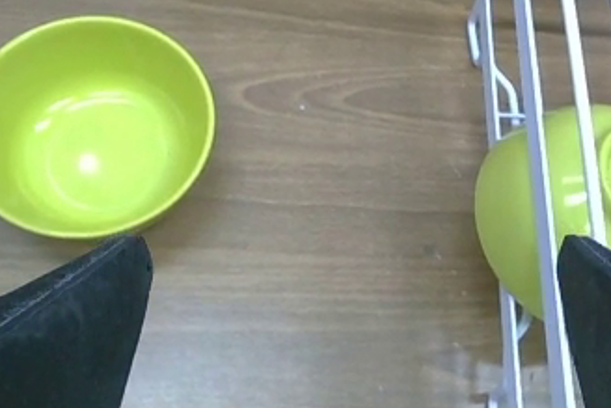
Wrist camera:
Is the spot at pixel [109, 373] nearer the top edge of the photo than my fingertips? No.
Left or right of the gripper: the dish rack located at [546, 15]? Looks like right.
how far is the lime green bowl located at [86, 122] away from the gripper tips I'd put it at 0.271 meters.
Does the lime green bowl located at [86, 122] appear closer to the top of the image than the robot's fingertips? Yes.
